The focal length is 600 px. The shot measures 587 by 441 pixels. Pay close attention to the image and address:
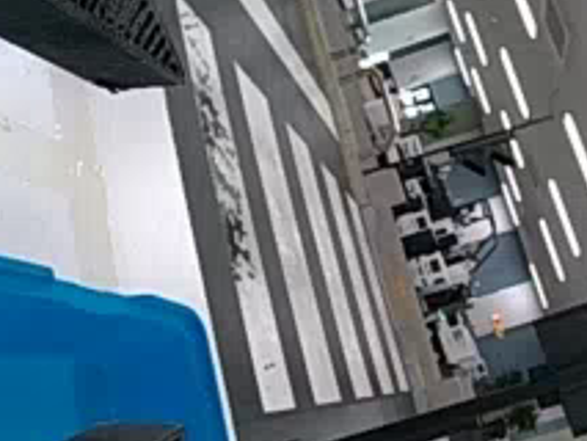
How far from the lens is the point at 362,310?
213.54 inches

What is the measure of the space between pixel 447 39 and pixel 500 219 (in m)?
2.818

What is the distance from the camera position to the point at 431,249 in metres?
8.984

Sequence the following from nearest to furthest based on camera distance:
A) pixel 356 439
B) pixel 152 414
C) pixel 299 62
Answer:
pixel 152 414
pixel 356 439
pixel 299 62

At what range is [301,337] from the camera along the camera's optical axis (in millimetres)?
3534

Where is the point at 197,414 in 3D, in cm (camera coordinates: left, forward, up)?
(6.9, 45.5, -14.4)

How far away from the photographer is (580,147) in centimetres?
638.2

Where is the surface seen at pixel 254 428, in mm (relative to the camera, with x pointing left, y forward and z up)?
(156, 2551, -879)

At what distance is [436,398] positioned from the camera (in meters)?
6.974

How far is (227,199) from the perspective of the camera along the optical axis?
123.93 inches

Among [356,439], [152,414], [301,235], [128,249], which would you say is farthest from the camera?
[301,235]

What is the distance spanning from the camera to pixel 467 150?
714.9cm

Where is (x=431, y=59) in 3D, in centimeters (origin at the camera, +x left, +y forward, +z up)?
(-195.6, 837.1, 228.8)

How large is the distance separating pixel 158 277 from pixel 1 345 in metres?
0.232

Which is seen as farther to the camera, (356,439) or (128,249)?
(356,439)

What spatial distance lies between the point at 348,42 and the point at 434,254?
3322mm

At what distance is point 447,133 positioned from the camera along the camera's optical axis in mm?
8183

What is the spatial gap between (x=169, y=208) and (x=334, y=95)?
6994 millimetres

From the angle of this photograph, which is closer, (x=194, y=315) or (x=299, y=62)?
(x=194, y=315)

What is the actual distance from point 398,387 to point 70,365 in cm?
575.2

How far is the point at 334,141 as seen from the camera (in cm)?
707.3

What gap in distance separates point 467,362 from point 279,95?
19.761ft
